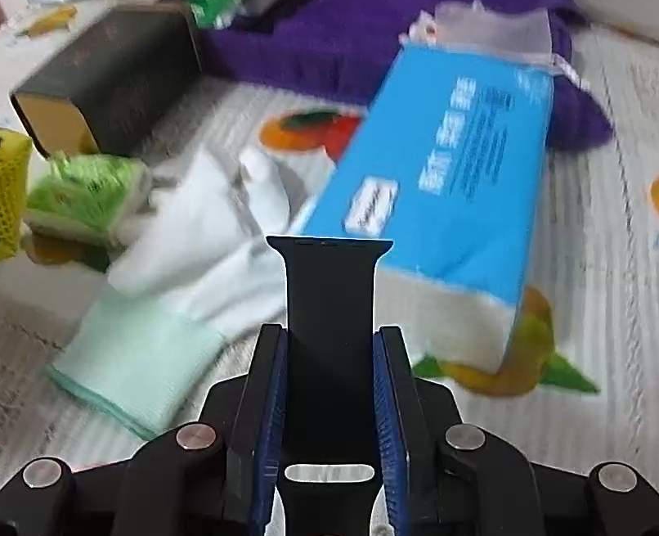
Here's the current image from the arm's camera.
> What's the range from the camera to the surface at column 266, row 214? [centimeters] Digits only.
25.8
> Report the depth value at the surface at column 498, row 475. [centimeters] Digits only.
6.9
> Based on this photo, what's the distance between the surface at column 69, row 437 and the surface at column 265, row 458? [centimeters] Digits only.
16.9
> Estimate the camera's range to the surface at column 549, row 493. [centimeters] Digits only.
6.9
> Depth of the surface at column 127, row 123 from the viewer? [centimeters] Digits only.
29.1
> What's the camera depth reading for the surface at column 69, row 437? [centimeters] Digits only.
19.8
